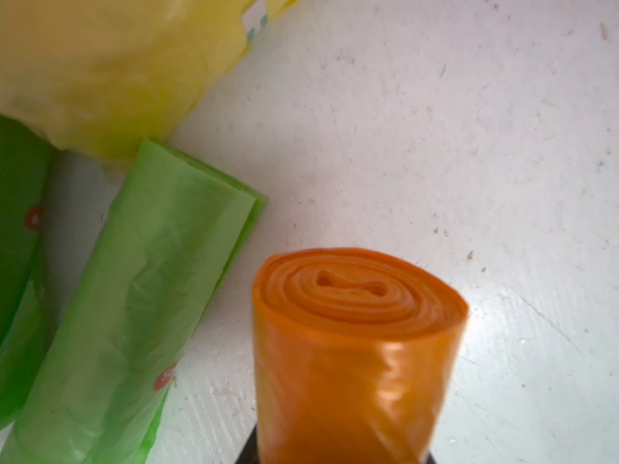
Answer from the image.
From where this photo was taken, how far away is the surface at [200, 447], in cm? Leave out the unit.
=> 14.2
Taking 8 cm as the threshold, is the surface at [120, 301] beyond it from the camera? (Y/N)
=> Y
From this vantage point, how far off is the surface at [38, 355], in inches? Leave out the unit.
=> 4.8
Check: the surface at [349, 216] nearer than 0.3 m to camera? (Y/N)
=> Y
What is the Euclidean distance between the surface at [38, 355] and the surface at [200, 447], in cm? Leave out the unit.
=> 7.5
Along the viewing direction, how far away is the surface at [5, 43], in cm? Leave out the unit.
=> 8.3
